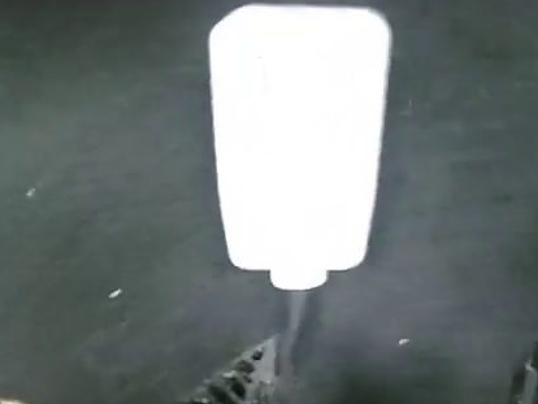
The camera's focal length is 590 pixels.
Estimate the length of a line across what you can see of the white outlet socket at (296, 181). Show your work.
True span: about 6.2 cm
Opposite edges: (293, 290), (301, 6)
Apparent span = sqrt((301 - 293)^2 + (290 - 6)^2) = 284 px
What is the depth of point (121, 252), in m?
0.144
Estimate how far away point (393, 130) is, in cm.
12.9
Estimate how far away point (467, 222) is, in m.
0.139
